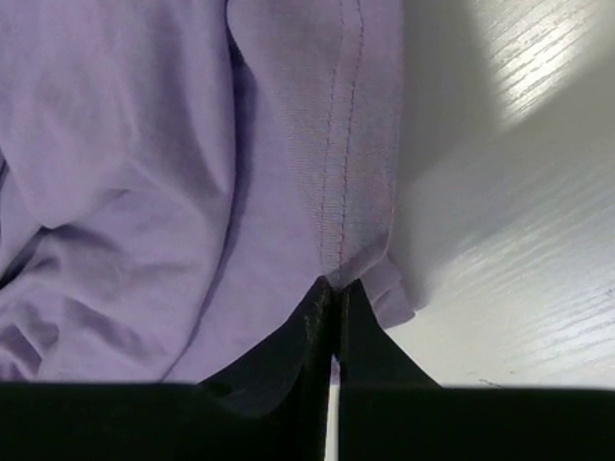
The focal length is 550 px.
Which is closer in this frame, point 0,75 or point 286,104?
point 286,104

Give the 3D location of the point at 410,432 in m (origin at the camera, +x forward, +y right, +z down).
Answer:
(0.032, 0.006, 0.012)

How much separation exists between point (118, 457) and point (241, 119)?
0.186 m

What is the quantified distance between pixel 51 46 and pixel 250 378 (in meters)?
0.203

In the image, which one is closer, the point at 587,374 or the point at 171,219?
the point at 587,374

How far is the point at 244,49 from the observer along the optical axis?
0.183m

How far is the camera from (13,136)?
256mm

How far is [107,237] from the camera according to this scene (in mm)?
286

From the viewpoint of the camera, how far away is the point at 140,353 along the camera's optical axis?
0.314 m

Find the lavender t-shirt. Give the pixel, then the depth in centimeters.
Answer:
(114, 100), 21.7 centimeters

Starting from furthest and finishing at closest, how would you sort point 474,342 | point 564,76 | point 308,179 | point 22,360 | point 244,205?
1. point 22,360
2. point 244,205
3. point 474,342
4. point 308,179
5. point 564,76

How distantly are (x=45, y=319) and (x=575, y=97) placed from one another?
339 mm

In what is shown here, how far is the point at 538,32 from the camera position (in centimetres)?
13.5

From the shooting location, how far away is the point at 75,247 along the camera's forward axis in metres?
0.299

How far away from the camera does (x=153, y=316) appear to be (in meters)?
0.290

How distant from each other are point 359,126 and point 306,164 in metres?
0.019

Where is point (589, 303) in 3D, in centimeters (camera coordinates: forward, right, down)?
(15.9, 8.6, 2.3)

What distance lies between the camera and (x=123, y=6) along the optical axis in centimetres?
19.8
